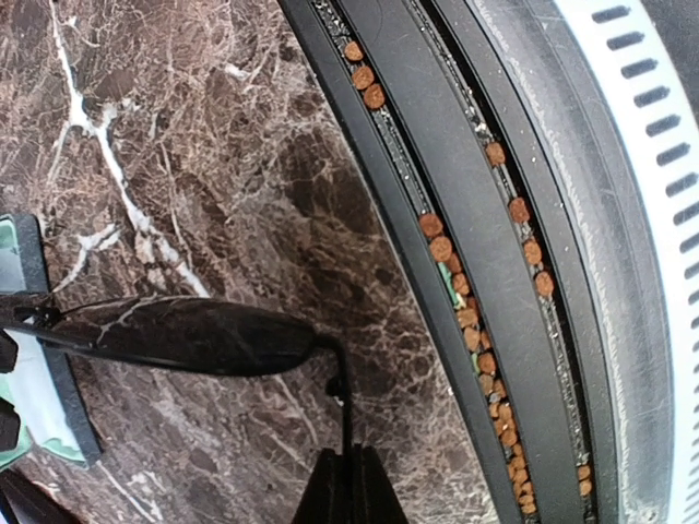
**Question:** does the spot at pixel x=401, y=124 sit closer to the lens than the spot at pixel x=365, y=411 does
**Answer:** yes

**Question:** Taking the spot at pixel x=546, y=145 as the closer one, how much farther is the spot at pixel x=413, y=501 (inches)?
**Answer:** 1.5

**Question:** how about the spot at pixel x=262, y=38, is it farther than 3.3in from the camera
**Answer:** yes

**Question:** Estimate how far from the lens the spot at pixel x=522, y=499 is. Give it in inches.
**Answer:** 5.2

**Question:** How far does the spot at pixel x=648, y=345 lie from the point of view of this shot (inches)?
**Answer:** 4.1

